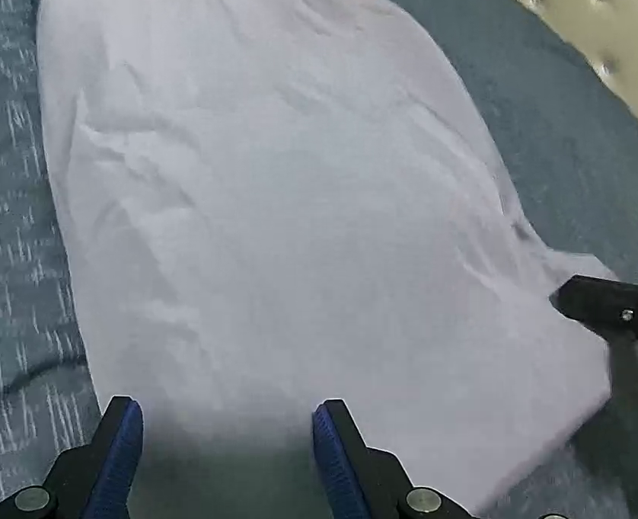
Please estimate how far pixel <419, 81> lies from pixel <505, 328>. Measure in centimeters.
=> 16.9 cm
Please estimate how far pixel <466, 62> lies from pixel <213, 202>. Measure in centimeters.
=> 41.2 cm
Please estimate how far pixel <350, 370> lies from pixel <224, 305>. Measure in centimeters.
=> 4.7 cm
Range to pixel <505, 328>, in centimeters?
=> 20.7 cm
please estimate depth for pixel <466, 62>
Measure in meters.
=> 0.471 m
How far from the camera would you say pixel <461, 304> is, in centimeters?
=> 19.9 cm
